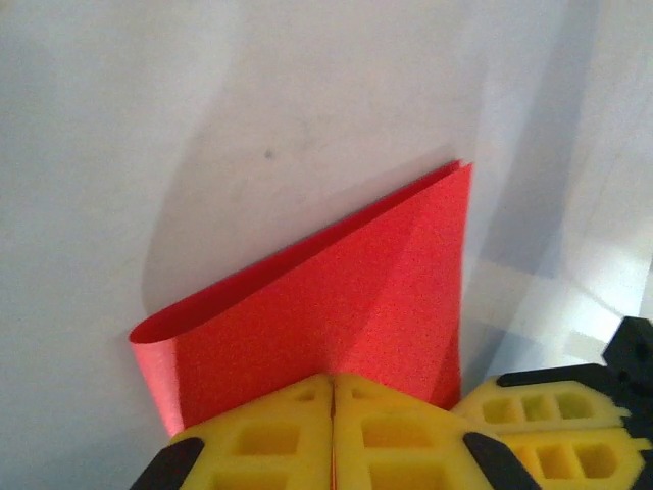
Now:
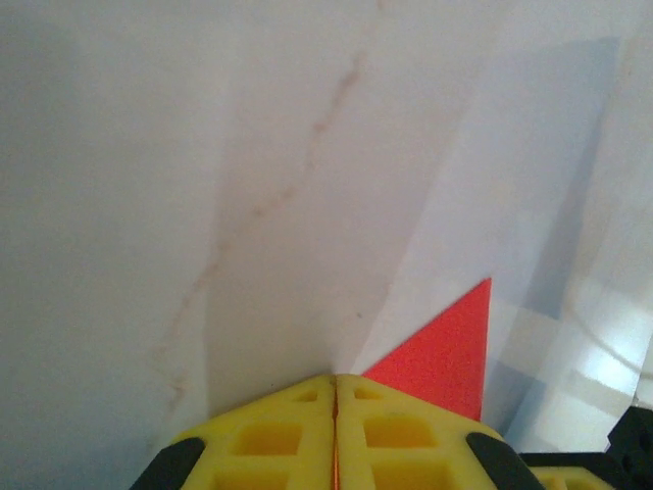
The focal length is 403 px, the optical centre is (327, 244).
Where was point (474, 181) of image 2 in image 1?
[419, 14]
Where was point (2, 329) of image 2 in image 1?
out of view
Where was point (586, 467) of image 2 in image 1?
[577, 379]
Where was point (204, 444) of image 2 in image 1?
on the gripper
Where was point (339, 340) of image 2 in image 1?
[242, 184]
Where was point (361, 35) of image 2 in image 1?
out of view
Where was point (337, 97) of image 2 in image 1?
out of view
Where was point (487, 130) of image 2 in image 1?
out of view
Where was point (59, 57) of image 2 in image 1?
out of view
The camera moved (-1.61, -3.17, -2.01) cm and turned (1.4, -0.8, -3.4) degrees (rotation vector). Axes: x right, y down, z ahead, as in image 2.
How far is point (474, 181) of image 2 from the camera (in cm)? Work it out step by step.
Match in image 1: (419, 14)
Lens distortion: small
With the camera's turn undone = (419, 14) rotated by (-1.4, 0.8, 3.4) degrees = (437, 32)
Disparity in y = 32 - 181 = -149 px
Pixels from centre = 32 - 244 = -212 px
Depth = (focal length * move down - pixels from centre * move ahead) / disparity = (403 * (-3.17) - (-212) * (-2.01)) / (-149) = (-1277.51 - 426.12) / (-149) = -1703.63 / (-149) = 11.4 cm
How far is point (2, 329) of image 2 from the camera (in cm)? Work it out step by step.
Match in image 1: out of view, so can't triangulate
Depth: about 4.8 cm
